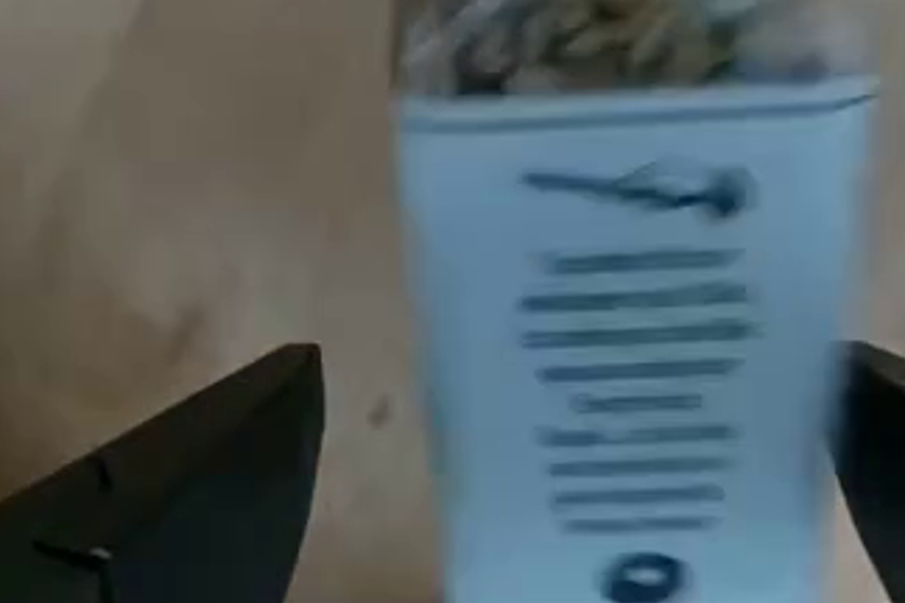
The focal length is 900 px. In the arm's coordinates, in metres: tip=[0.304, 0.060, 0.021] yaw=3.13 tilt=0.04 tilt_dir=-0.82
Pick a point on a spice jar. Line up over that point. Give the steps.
Spice jar: at (660, 358)
Going straight down, the gripper lands at: (568, 377)
Offset right in the picture ≈ 0.007 m
Offset up in the picture ≈ 0.013 m
Picture right, in the arm's axes = (cos(yaw), sin(yaw)) = (cos(3.13), sin(3.13)) = (-1.000, 0.012)
Picture up, in the arm's axes = (-sin(yaw), cos(yaw)) = (-0.012, -1.000)
Move = offset right × picture right + offset up × picture up = 0.007 × (-1.000, 0.012) + 0.013 × (-0.012, -1.000) = (-0.007, -0.013) m
New position = tip + move = (0.304, 0.060) + (-0.007, -0.013) = (0.297, 0.047) m
Distance to move = √((-0.007)² + (-0.013)²) = 0.015 m
Already lined up (within 0.02 m)? 0.015 < 0.02, so yes
